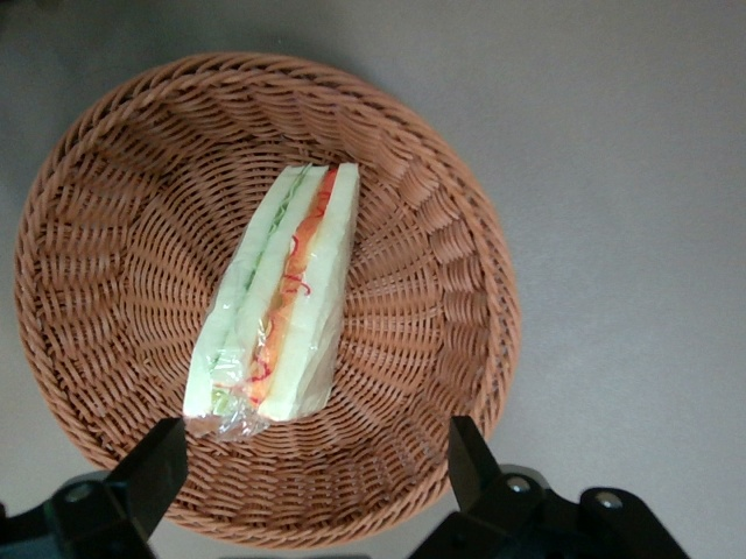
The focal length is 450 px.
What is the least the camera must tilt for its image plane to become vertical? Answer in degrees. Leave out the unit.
77

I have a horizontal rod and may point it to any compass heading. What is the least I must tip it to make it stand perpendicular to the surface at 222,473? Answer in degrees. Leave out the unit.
37

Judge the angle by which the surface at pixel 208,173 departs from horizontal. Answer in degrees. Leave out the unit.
6

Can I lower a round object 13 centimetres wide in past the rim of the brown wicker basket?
yes

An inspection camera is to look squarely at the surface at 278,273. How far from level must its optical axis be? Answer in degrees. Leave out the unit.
40

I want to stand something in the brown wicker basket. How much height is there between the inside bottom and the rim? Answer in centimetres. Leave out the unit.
5

